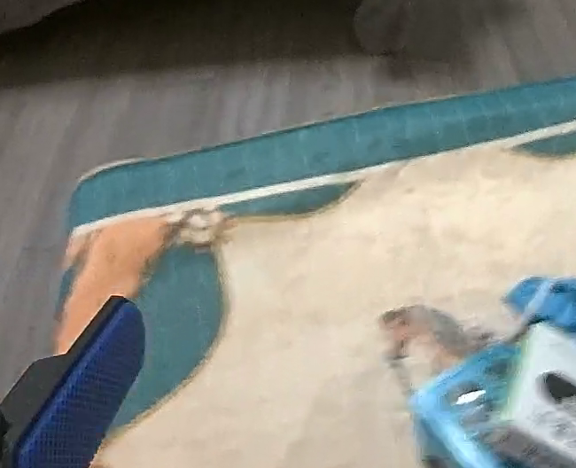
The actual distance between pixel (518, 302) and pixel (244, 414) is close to 16 cm.
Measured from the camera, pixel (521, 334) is 26 cm away.
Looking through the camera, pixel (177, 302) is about 34 cm away.
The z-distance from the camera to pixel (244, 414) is 29 cm.
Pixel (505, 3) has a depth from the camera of 80 cm.
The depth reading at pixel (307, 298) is 33 cm.
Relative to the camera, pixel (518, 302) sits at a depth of 26 cm.
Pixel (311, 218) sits 35 cm from the camera.
